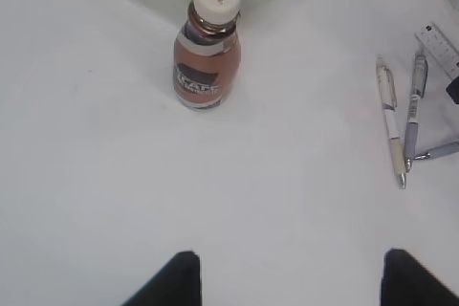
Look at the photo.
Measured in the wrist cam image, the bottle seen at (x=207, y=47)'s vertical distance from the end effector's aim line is 2.4 cm up.
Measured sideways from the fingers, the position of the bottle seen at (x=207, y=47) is 6.3 cm to the left.
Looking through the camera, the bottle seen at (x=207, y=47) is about 36.0 cm away.
